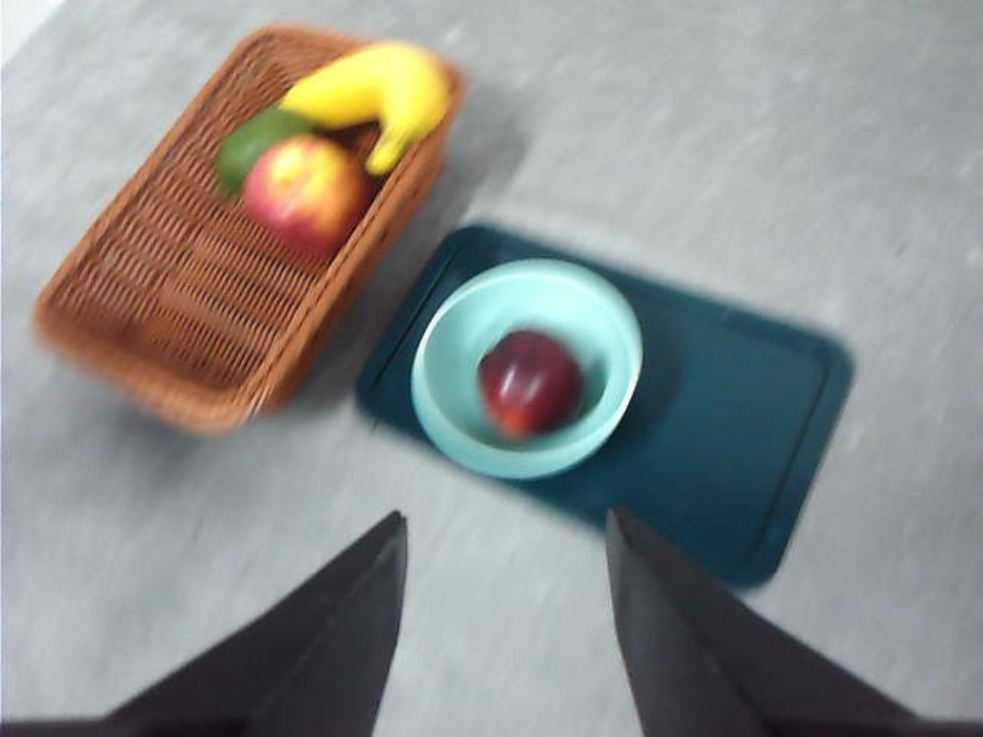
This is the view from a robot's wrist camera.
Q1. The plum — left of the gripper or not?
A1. Nope

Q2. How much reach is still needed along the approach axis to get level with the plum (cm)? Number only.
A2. 23.0

